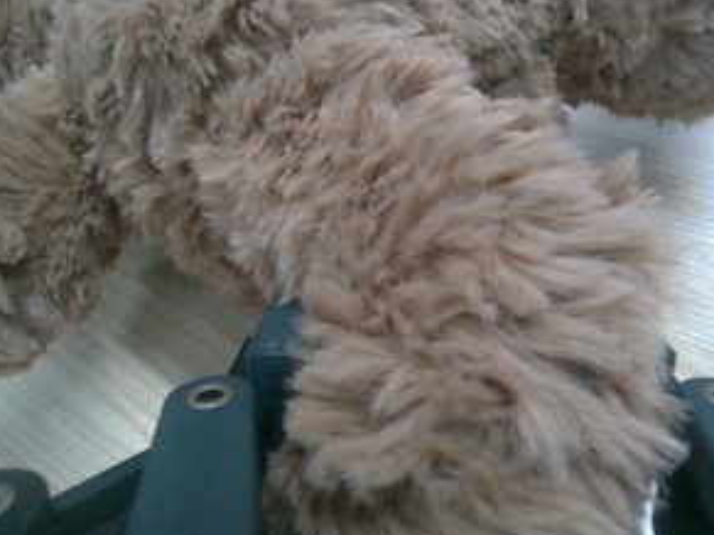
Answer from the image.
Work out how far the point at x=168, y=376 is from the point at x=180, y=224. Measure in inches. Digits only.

3.0

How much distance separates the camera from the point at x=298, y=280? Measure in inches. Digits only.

3.1

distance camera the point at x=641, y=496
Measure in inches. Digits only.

2.3

